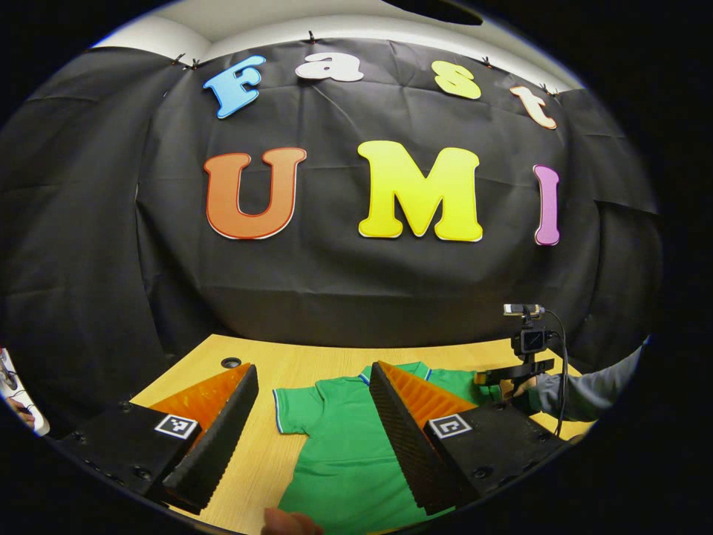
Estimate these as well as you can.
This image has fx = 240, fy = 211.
Estimate the camera's range to point 130,284.
49.5 cm
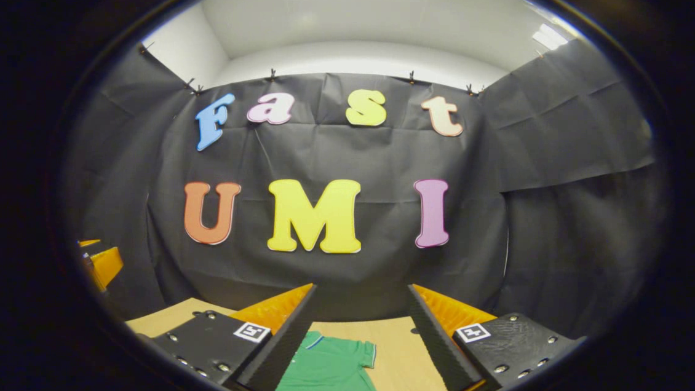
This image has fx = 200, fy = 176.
Estimate the camera's range to point 399,102.
100.8 cm
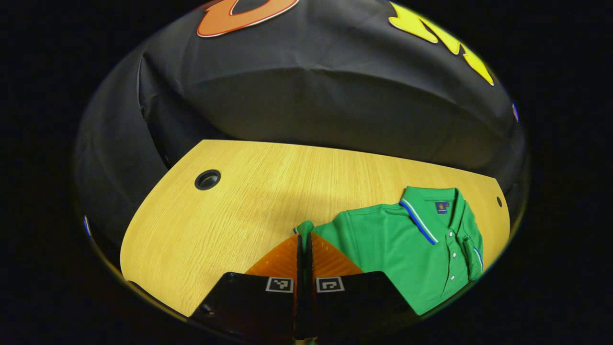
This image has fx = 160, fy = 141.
Estimate the camera's range to point 381,92.
20.7 cm
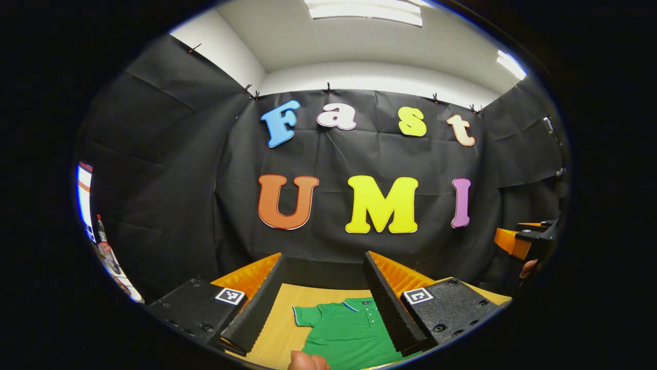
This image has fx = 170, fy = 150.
Estimate the camera's range to point 265,218.
77.8 cm
